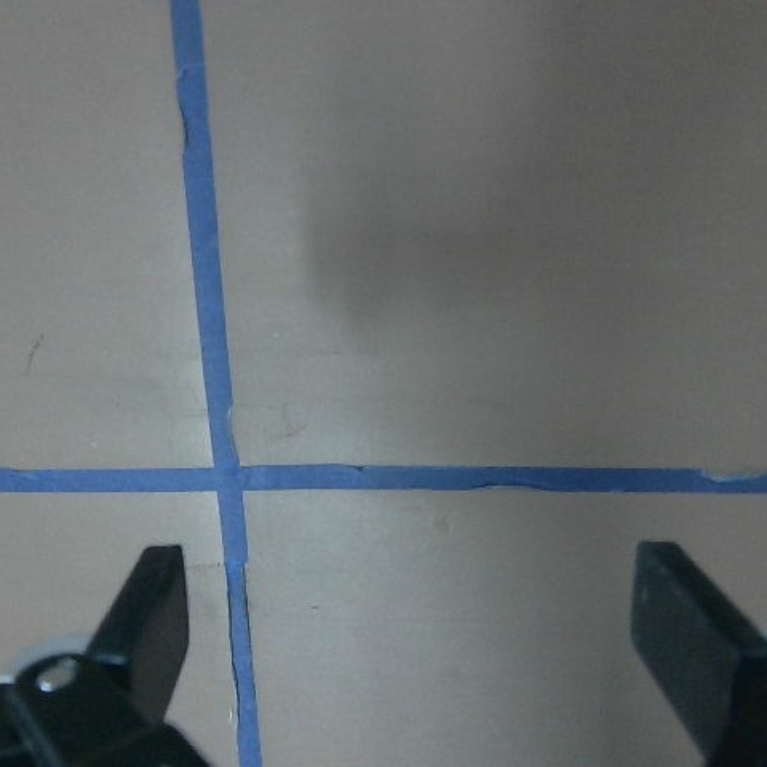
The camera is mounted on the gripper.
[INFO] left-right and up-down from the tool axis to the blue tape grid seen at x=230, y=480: Left by 62 mm, down by 26 mm.
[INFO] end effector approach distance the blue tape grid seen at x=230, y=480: 126 mm.
